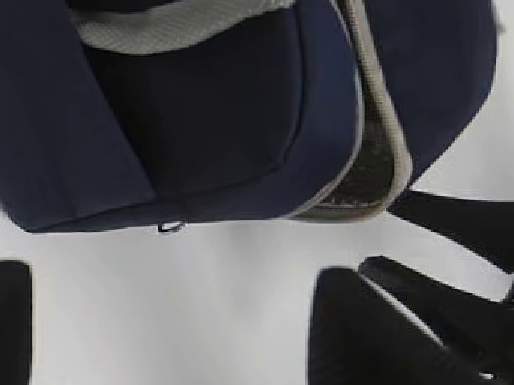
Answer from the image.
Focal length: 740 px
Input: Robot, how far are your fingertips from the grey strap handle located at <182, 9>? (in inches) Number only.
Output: 6.2
